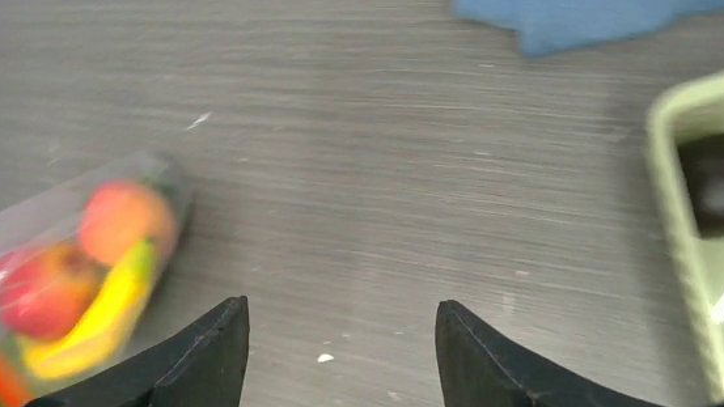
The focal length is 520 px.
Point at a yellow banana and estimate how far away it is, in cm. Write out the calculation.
Position in the image: (102, 329)
Endpoints: (31, 372), (156, 273)
Apparent size = √((156 - 31)² + (372 - 273)²) = 159 px
Real size ≈ 11.5 cm
Depth = focal length · real size / apparent size = 520 · 11.5 / 159 = 37.6 cm
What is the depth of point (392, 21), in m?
0.398
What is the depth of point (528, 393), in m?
0.080
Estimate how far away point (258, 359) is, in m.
0.447
